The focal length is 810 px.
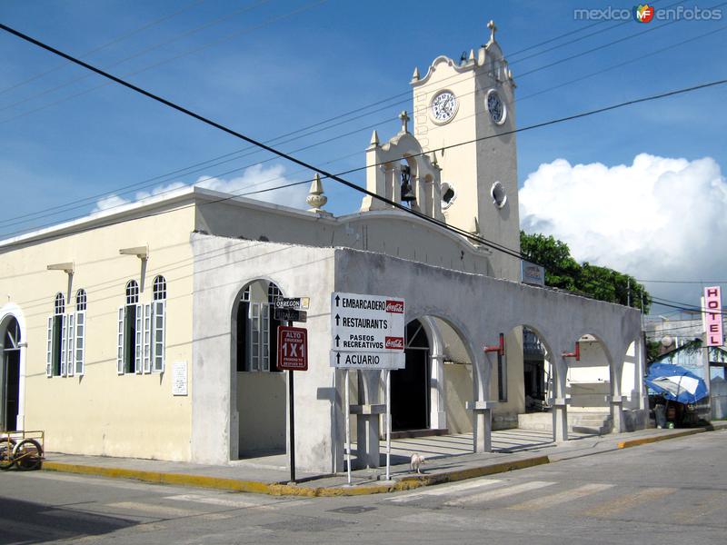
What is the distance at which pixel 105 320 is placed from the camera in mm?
21047

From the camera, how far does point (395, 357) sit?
15336mm

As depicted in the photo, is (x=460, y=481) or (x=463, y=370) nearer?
(x=460, y=481)

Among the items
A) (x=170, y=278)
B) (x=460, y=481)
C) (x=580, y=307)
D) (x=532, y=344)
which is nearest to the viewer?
(x=460, y=481)

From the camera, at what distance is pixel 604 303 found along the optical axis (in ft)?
88.5

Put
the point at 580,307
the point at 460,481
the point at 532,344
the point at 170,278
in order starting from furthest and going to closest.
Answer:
the point at 532,344 → the point at 580,307 → the point at 170,278 → the point at 460,481

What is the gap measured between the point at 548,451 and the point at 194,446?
8.85 meters

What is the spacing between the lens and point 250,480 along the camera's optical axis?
14672mm

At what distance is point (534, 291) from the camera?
22.7m

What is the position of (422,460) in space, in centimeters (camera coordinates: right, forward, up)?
(109, 1513, -350)

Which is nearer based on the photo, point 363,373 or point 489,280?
point 363,373

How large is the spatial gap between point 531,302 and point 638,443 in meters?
5.25

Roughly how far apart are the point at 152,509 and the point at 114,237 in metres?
10.4

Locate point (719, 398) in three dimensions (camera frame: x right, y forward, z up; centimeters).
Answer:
(1581, 3606, -559)

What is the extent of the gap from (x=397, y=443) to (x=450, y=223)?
11723mm

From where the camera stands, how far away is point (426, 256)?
26469 mm

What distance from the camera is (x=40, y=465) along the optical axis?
63.2 ft

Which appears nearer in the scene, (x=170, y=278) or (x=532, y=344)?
(x=170, y=278)

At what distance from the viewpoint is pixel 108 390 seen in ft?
67.8

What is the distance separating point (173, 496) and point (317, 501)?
8.71 ft

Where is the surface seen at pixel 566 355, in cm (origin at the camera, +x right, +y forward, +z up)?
(593, 2369, -243)

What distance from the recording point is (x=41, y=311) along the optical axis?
23.7 m

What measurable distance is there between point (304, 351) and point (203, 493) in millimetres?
3058
